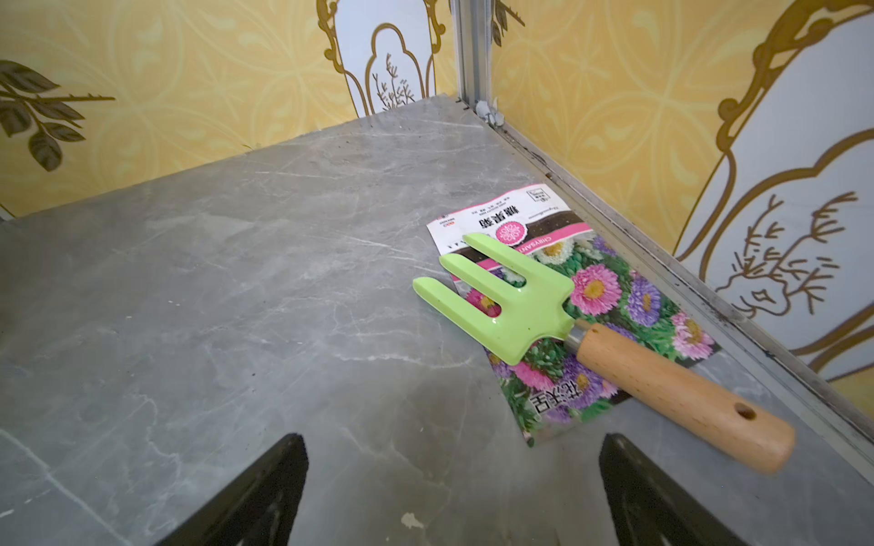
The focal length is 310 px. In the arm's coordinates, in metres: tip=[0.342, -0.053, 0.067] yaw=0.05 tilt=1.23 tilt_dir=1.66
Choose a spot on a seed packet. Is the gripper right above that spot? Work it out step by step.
Seed packet: at (629, 293)
Spot straight below the gripper: (463, 495)
Error right in the picture ≈ 0.110 m
Error up in the picture ≈ 0.102 m
Picture right, in the arm's axes = (cos(yaw), sin(yaw)) = (cos(0.05), sin(0.05)) = (0.999, 0.050)
Picture up, in the arm's axes = (-sin(yaw), cos(yaw)) = (-0.050, 0.999)
Move = error right × picture right + error up × picture up = 0.110 × (0.999, 0.050) + 0.102 × (-0.050, 0.999) = (0.105, 0.107) m
Target = tip + move = (0.342, -0.053) + (0.105, 0.107) = (0.447, 0.054) m
Distance to move = √(0.105² + 0.107²) = 0.150 m
Lined up (within 0.02 m)? 0.150 ≥ 0.02, so no
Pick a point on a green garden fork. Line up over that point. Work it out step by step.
Green garden fork: at (516, 298)
Spot straight below the gripper: (463, 495)
Error right in the picture ≈ 0.038 m
Error up in the picture ≈ 0.101 m
Picture right, in the arm's axes = (cos(yaw), sin(yaw)) = (cos(0.05), sin(0.05)) = (0.999, 0.050)
Picture up, in the arm's axes = (-sin(yaw), cos(yaw)) = (-0.050, 0.999)
Move = error right × picture right + error up × picture up = 0.038 × (0.999, 0.050) + 0.101 × (-0.050, 0.999) = (0.033, 0.103) m
Target = tip + move = (0.342, -0.053) + (0.033, 0.103) = (0.375, 0.050) m
Distance to move = √(0.033² + 0.103²) = 0.108 m
Lined up to begin with (within 0.02 m)? 0.108 ≥ 0.02, so no
